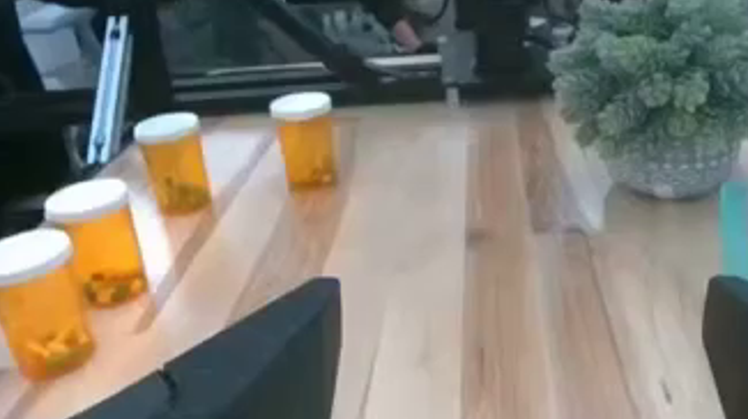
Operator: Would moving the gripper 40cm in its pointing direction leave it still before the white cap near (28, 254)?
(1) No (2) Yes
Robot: 1
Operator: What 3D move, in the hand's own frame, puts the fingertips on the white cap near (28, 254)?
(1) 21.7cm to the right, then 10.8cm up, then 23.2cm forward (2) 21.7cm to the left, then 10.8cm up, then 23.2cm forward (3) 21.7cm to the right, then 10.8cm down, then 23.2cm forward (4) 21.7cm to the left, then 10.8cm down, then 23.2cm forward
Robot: 4
